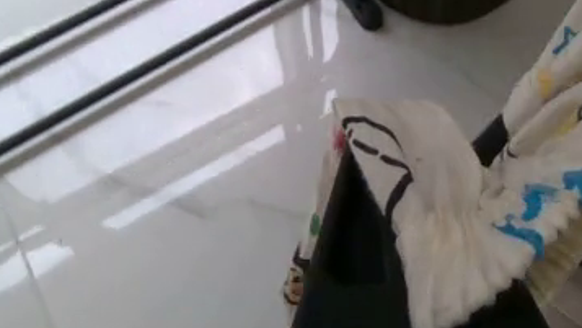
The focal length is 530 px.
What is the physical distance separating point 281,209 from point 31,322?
1.225ft

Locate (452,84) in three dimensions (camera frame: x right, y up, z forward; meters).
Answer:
(0.271, 0.134, 0.862)

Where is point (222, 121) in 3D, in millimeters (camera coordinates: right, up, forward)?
(-107, 69, 860)

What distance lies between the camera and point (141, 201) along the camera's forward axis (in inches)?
32.47

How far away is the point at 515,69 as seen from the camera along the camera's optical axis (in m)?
0.86

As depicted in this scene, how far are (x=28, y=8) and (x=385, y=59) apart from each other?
621 millimetres

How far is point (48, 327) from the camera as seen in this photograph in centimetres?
77.6

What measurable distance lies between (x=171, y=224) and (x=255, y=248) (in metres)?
0.13

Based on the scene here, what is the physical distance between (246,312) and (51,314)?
0.27m

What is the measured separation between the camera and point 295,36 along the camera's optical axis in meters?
0.90

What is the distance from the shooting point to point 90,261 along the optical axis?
801 mm

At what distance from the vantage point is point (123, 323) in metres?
0.77

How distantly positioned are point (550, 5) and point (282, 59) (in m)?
0.49

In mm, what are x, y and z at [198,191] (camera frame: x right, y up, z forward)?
(-138, -41, 826)

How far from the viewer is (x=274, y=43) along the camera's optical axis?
2.953 feet

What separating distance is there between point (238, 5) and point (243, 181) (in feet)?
1.05

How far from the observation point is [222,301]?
772 millimetres

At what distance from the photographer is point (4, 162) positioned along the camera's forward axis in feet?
2.81
